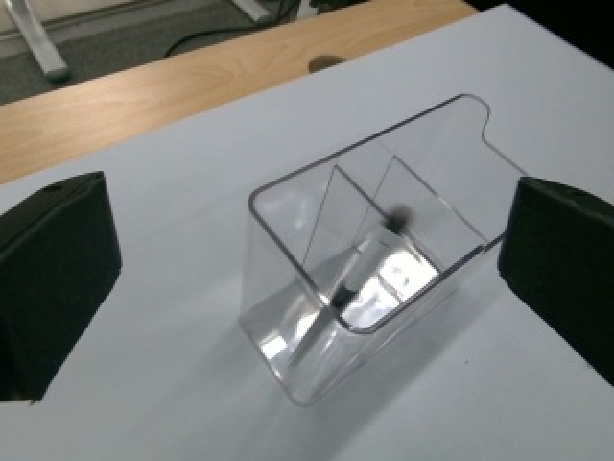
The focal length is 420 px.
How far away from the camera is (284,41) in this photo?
42.1 centimetres

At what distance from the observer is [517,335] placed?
0.248 metres

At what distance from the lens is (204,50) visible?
1.277ft

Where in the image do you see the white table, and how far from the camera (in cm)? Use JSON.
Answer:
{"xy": [169, 385], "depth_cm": 19.8}

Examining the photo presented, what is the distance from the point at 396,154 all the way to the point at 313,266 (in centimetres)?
7.4

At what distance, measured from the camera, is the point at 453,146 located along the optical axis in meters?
0.214

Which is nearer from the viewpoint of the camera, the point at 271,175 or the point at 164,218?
the point at 164,218

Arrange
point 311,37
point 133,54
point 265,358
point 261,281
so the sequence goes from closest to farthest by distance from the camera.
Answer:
point 261,281
point 265,358
point 311,37
point 133,54

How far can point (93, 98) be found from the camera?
32.8cm

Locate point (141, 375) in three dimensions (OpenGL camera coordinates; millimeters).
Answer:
(-81, -71, -198)

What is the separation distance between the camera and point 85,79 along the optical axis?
1.269 meters

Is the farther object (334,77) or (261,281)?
(334,77)

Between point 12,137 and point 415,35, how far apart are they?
40.4cm

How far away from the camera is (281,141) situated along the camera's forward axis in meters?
0.308

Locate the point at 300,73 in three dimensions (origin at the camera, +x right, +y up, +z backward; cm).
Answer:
(-0.7, 14.8, -39.4)

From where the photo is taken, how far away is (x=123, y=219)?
0.808 feet

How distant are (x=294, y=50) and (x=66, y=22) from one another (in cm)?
142.7

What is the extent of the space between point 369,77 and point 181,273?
24.6cm
